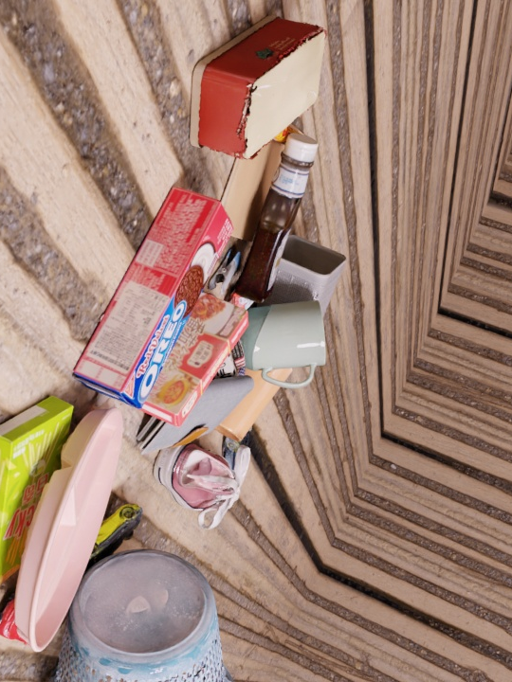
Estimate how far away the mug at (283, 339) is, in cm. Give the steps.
Endpoints: (285, 303), (285, 388)
True span ≈ 11.0 cm
Span in pixels = 388 - 303 = 85 px
Focal length ≈ 870 px
Depth = focal length · true span / span in pixels = 870 · 11.0 / 85 = 112.6 cm
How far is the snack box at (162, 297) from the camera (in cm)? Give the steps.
Endpoints: (209, 197), (104, 394)
True span ≈ 20.9 cm
Span in pixels = √((209 - 104)² + (394 - 197)²) = 223 px
Depth = focal length · true span / span in pixels = 870 · 20.9 / 223 = 81.5 cm
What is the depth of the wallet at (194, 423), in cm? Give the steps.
Endpoints: (137, 444), (253, 384)
True span ≈ 15.2 cm
Span in pixels = √((253 - 137)² + (444 - 384)²) = 131 px
Depth = focal length · true span / span in pixels = 870 · 15.2 / 131 = 100.9 cm
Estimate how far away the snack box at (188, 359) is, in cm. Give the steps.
Endpoints: (228, 301), (165, 421)
True span ≈ 14.2 cm
Span in pixels = √((228 - 165)² + (421 - 301)²) = 136 px
Depth = focal length · true span / span in pixels = 870 · 14.2 / 136 = 90.8 cm
